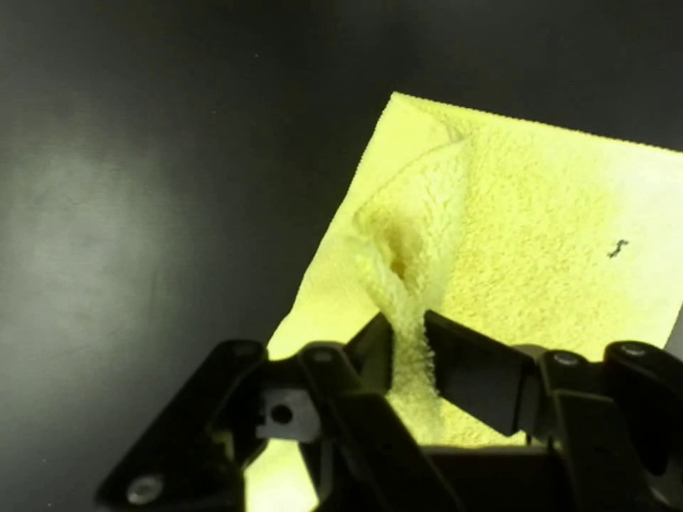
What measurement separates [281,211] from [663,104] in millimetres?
174

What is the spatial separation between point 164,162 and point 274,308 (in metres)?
0.10

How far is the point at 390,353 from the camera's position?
15.1 cm

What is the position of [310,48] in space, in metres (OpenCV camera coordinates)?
(-0.015, -0.099, 0.249)

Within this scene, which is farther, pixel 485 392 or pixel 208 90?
pixel 208 90

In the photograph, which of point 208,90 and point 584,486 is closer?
point 584,486

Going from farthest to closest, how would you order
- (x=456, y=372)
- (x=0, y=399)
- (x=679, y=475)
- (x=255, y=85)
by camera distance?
(x=0, y=399)
(x=255, y=85)
(x=456, y=372)
(x=679, y=475)

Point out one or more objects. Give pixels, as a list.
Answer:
- yellow towel (528, 249)

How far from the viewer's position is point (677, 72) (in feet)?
0.75

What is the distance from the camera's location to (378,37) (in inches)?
9.59

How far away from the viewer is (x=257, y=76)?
0.26 m

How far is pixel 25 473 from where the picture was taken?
11.90 inches

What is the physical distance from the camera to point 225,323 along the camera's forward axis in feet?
0.90

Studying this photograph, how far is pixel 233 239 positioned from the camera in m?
0.27

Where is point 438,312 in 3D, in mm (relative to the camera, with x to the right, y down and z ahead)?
(32, 19, 173)

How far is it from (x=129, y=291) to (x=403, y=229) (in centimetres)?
18.4

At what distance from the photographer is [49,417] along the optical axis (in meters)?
0.30

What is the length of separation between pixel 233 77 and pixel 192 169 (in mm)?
50
